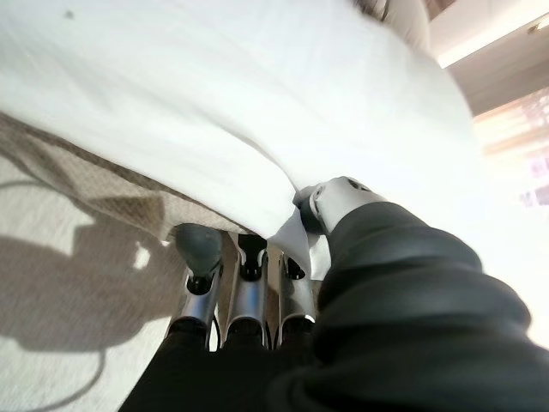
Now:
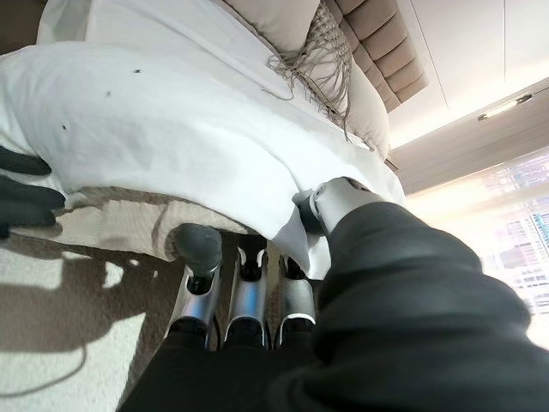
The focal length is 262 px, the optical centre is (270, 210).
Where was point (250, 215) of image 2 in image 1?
moved
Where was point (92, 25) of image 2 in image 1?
out of view
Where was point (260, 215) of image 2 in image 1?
moved
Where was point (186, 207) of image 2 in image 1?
moved
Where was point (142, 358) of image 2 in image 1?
hidden
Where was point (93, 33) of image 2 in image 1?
out of view
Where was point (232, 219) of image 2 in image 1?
moved
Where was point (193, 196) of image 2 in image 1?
moved
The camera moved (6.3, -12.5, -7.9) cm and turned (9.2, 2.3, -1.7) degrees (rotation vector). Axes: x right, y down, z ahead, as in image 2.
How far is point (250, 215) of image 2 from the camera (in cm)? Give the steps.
In image 1: it moved, so can't triangulate
Depth by eye: about 8.9 cm
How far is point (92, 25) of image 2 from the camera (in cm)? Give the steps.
In image 1: out of view, so can't triangulate
Depth by eye: about 44.0 cm
